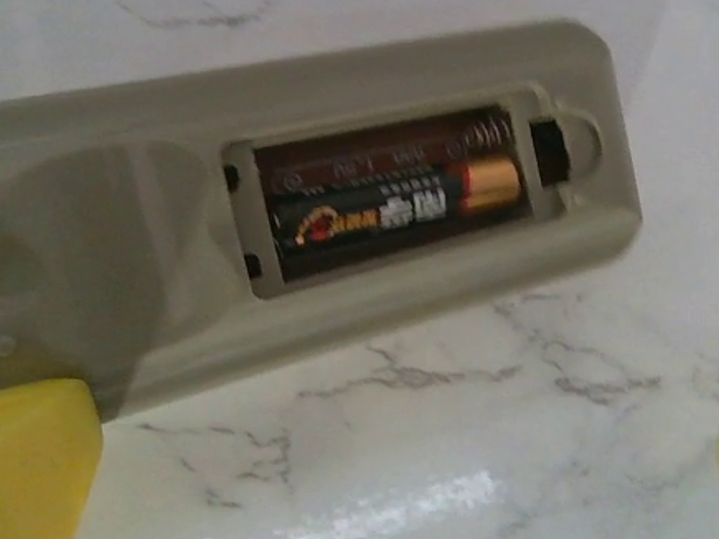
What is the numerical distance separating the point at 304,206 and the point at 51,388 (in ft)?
0.139

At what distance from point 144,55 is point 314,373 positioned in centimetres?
6.4

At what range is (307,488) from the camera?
124 mm

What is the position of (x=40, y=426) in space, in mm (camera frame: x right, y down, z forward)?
(-40, 20, 86)

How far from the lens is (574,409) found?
0.467 feet

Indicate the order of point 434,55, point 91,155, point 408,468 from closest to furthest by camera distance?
point 91,155 → point 434,55 → point 408,468

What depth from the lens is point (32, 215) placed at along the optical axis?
88mm

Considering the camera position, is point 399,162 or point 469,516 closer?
point 399,162

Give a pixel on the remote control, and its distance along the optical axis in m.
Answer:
[292, 170], 0.099 m

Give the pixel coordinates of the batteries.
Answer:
[398,208]

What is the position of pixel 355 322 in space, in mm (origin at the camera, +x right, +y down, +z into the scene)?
(0, 8, 104)

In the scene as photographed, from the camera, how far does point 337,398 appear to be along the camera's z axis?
12.5 cm

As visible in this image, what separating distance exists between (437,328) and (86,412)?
6.5 cm

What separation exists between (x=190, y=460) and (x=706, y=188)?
0.428 ft

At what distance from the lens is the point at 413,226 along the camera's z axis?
10.7cm

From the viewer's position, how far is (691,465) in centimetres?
15.4

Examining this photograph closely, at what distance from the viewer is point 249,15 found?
0.379ft

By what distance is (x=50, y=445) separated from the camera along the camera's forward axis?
8.9 cm

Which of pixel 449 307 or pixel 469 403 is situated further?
pixel 469 403
